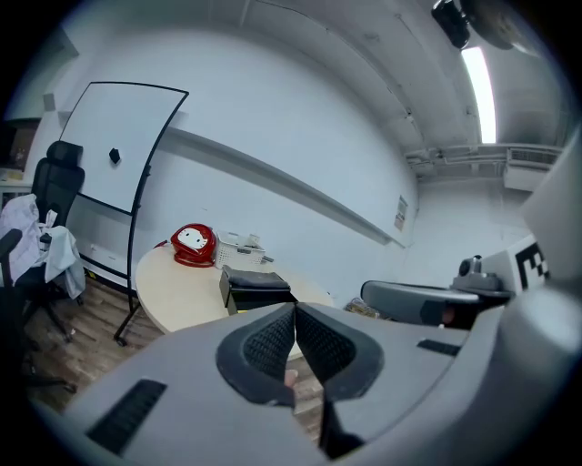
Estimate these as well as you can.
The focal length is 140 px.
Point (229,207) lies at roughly 42.1 inches from the camera.
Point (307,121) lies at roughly 42.5 inches from the camera.
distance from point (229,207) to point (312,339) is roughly 45.8 inches
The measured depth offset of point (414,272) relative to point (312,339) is 79.1 inches.
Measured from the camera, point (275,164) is 40.4 inches away.
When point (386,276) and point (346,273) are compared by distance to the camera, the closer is point (346,273).
